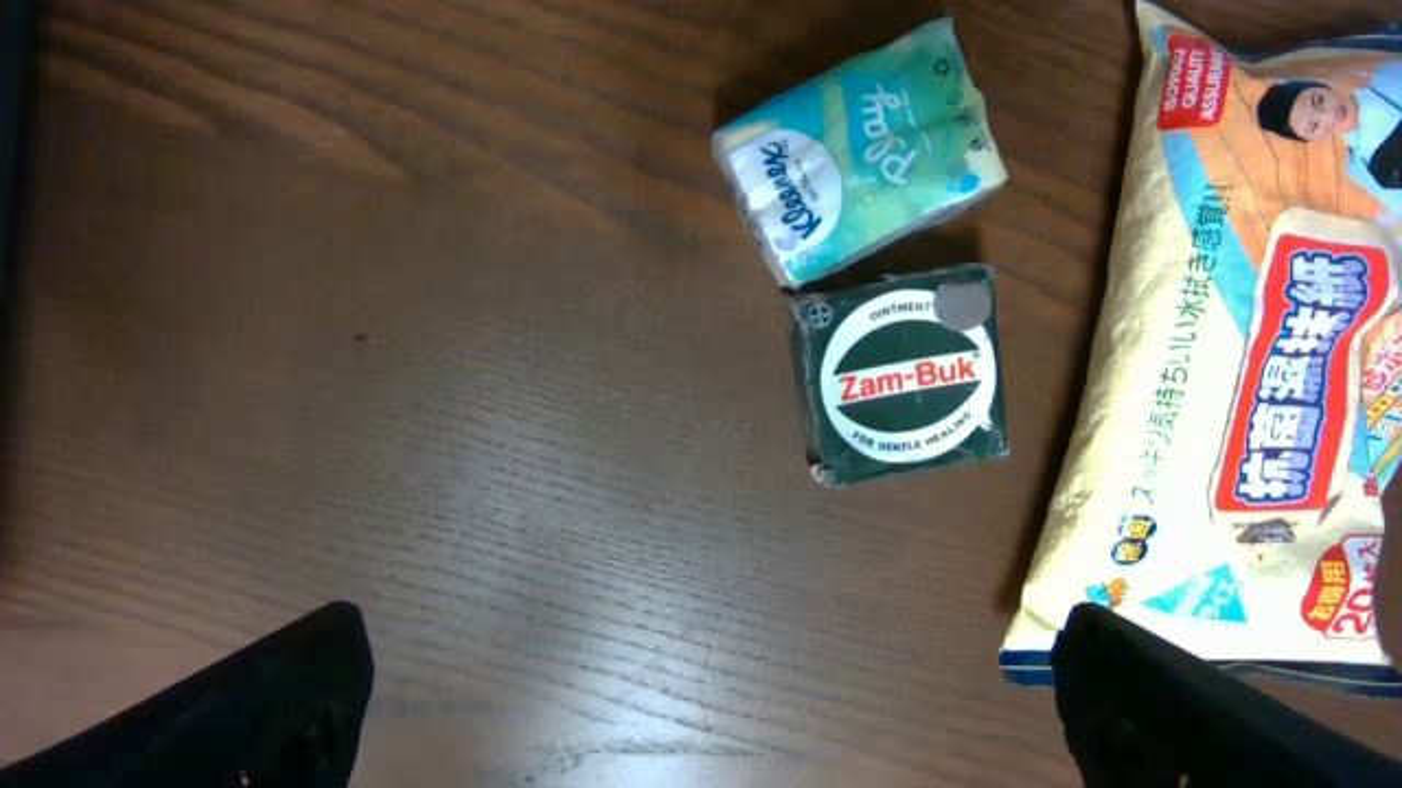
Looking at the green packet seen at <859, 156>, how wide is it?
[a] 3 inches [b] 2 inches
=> [b]
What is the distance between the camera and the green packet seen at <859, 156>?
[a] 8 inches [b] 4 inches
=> [a]
